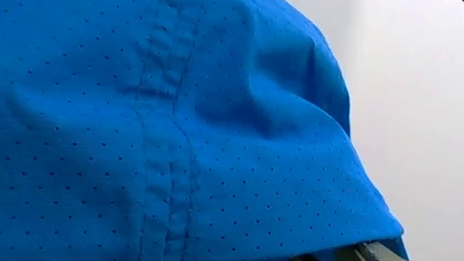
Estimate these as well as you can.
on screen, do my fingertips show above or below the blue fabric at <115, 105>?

below

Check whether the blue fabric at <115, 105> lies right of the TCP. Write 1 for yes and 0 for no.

0

